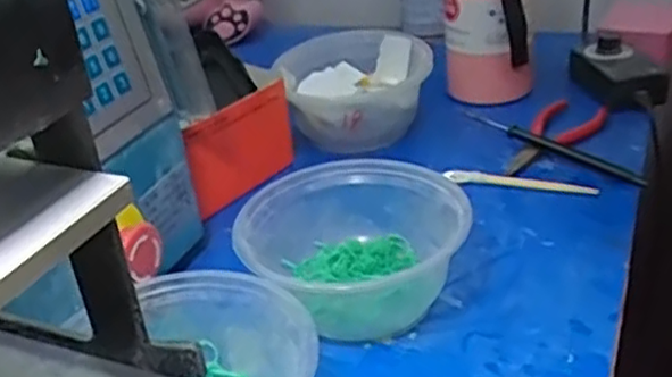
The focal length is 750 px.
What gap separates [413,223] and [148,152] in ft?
0.562

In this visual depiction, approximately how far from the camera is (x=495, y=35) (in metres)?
0.642

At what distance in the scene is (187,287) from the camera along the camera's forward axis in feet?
1.314

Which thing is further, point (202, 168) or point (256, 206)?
point (202, 168)

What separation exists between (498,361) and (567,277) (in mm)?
92

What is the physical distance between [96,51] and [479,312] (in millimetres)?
264

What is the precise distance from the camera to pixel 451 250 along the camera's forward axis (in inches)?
16.23

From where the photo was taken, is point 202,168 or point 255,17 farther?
point 255,17

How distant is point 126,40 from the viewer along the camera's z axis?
0.428m

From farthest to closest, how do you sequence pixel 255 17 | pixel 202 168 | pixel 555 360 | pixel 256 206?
pixel 255 17 → pixel 202 168 → pixel 256 206 → pixel 555 360

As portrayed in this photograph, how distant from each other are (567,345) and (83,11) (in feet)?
1.048

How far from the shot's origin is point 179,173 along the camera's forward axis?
48.0 centimetres

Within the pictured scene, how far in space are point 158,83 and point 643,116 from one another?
397 mm

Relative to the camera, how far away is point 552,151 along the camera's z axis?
1.890ft

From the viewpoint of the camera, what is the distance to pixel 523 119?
0.634m

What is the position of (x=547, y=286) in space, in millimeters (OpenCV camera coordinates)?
(129, 60, 458)

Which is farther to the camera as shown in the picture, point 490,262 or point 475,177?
point 475,177

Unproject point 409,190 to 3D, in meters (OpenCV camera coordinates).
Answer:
(0.047, 0.001, 0.477)

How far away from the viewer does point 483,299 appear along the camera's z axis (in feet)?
1.475

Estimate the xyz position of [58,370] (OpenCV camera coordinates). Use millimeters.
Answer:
(-79, 52, 211)

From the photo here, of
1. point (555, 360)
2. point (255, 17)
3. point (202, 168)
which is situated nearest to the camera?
point (555, 360)

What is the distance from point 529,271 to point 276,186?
0.551 feet

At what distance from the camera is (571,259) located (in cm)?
48.0
